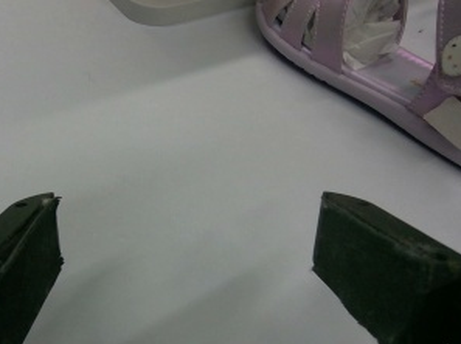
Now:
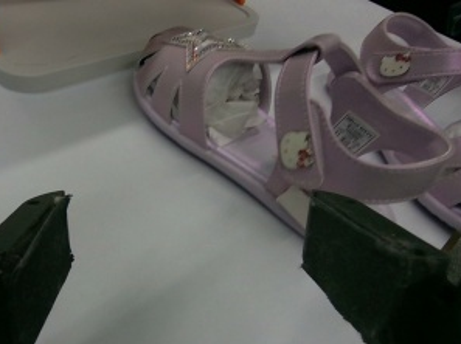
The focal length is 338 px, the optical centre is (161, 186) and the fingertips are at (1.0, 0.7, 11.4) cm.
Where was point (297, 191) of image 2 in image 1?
[452, 103]
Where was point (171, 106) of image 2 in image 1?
[304, 30]
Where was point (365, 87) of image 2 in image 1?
out of view
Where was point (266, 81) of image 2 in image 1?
[403, 8]
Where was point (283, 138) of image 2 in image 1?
[447, 45]
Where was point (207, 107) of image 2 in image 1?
[346, 28]
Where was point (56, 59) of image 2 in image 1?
out of view
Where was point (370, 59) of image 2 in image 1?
out of view
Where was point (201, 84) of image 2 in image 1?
[343, 2]
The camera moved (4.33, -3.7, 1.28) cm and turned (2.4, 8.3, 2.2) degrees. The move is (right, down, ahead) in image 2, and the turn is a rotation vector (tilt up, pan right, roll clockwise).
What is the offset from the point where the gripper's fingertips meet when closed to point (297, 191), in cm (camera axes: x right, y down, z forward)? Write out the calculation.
Same point in image 1: (452, 103)
Lens distortion: small
Corrected for the turn = (452, 103) rotated by (-2.4, -8.3, -2.2) degrees = (371, 116)
Parallax in y = 116 - 191 = -75 px
Pixels from centre = 116 - 186 = -70 px
Depth = (focal length * move down - pixels from centre * move ahead) / parallax = (338 * (-3.7) - (-70) * 1.28) / (-75) = (-1250.6 - (-89.6)) / (-75) = -1161 / (-75) = 15.5 cm
Right of the camera = (x - centre x) * depth / focal length = (297 - 161) * 15.5 / 338 = 6.2 cm
Down from the camera = (y - centre y) * depth / focal length = (191 - 186) * 15.5 / 338 = 0.2 cm
From the fingertips = (right, down, depth) - fingertips = (6.2, 0.2, 15.5) - (1.0, 0.7, 11.4) = (5.2, -0.5, 4.1) cm
Is that point where the fingertips would close? no
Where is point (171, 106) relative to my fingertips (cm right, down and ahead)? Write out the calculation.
Same point in image 1: (304, 30)
Lens distortion: small
Corrected for the turn = (304, 30) rotated by (-2.4, -8.3, -2.2) degrees = (242, 50)
Parallax in x = 242 - 171 = 71 px
Pixels from centre = 242 - 161 = 81 px
Depth = (focal length * move right - pixels from centre * move ahead) / parallax = (338 * 4.33 - 81 * 1.28) / 71 = (1463.54 - 103.68) / 71 = 1359.86 / 71 = 19.2 cm
Right of the camera = (x - centre x) * depth / focal length = (171 - 161) * 19.2 / 338 = 0.6 cm
Down from the camera = (y - centre y) * depth / focal length = (106 - 186) * 19.2 / 338 = -4.5 cm
From the fingertips = (right, down, depth) - fingertips = (0.6, -4.5, 19.2) - (1.0, 0.7, 11.4) = (-0.4, -5.2, 7.8) cm
Is that point where the fingertips would close? no
